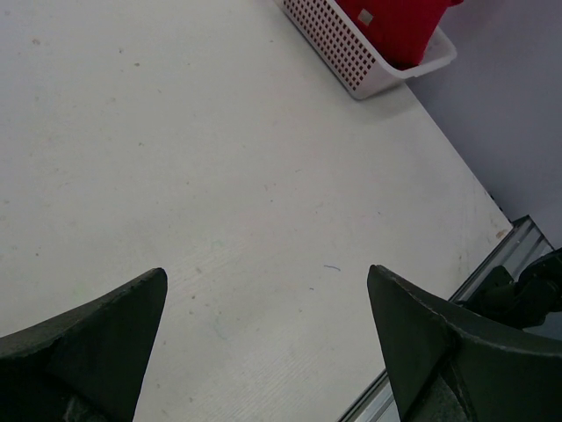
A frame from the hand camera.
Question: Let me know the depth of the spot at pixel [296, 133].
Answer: 51.6 cm.

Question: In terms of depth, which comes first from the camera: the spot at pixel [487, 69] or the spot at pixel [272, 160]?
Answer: Looks like the spot at pixel [272, 160].

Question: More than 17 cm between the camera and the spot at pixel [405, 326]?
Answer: nope

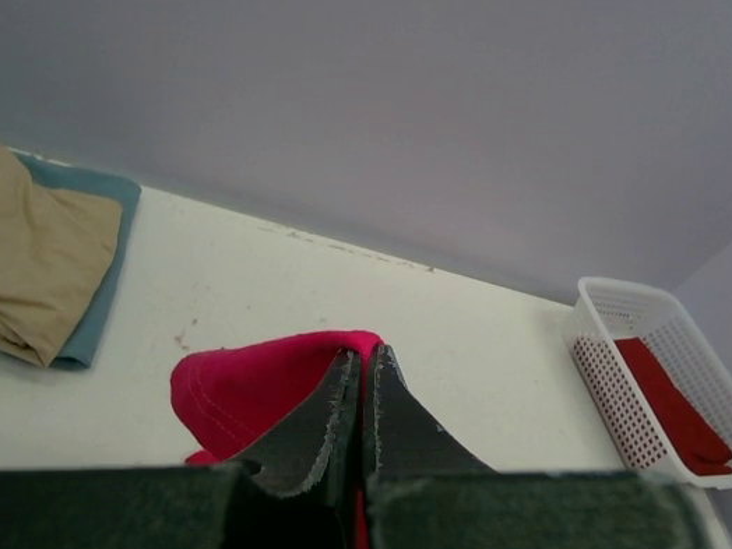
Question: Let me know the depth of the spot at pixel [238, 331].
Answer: 66.1 cm.

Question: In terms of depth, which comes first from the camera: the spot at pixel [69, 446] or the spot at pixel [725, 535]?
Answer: Looks like the spot at pixel [69, 446].

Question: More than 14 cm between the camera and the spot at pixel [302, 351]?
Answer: yep

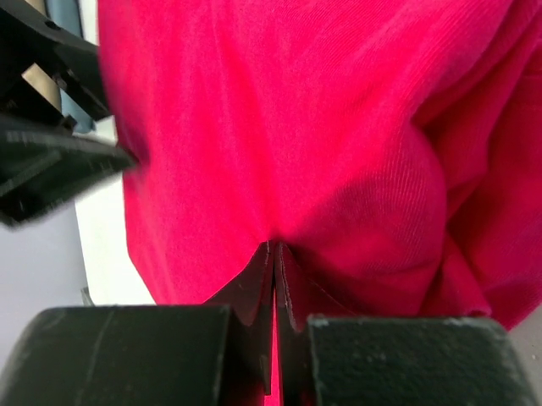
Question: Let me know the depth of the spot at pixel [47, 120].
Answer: 22.6 cm.

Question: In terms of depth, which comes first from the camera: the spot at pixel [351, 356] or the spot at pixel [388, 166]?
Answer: Looks like the spot at pixel [351, 356].

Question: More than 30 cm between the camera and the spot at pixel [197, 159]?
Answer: nope

